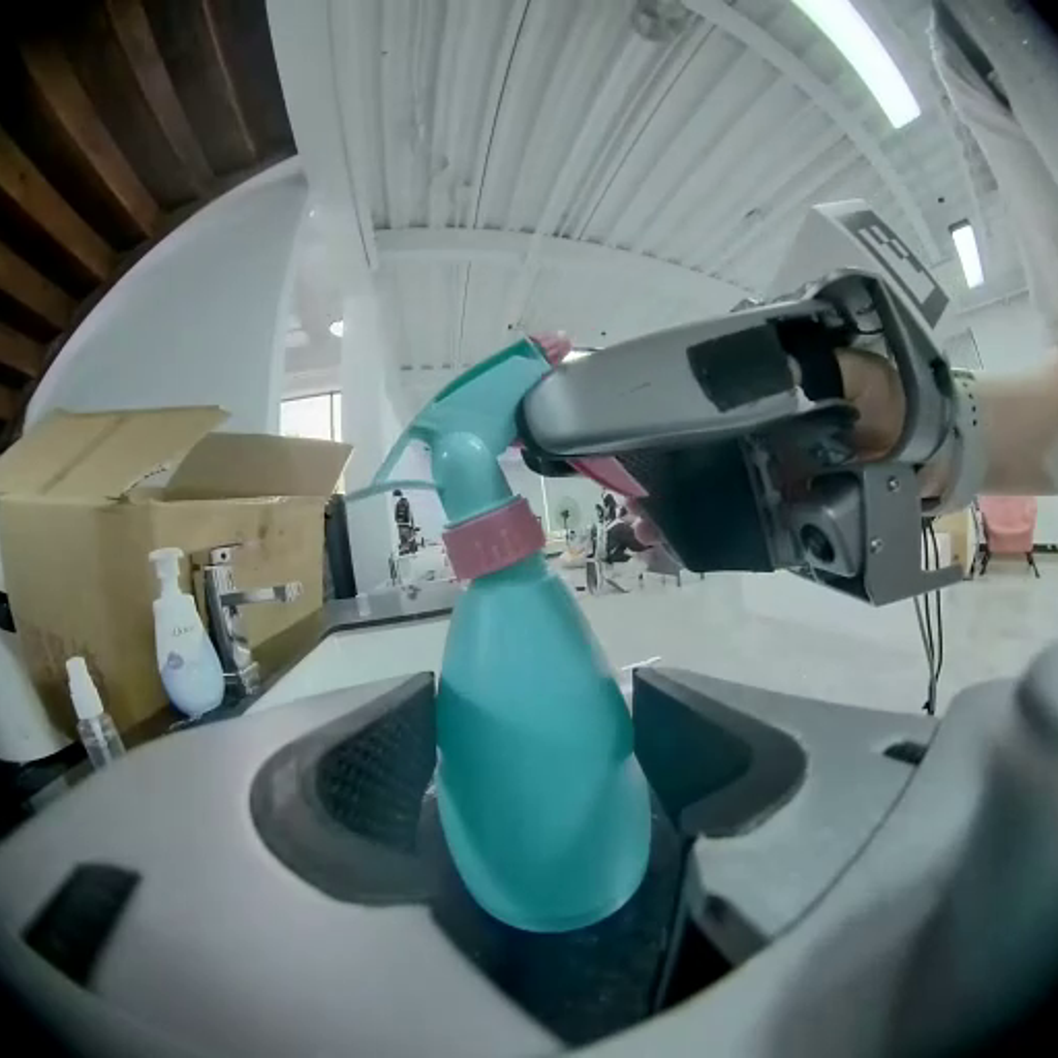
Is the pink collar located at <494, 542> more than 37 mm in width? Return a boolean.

False

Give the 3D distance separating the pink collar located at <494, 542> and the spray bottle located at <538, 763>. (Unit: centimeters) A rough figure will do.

The distance is about 7 cm.

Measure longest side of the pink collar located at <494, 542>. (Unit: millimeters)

That's around 33 mm.

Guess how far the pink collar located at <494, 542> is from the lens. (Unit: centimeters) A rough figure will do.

Roughly 10 cm.

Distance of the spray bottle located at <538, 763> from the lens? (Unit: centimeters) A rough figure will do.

The spray bottle located at <538, 763> sits about 9 cm away.

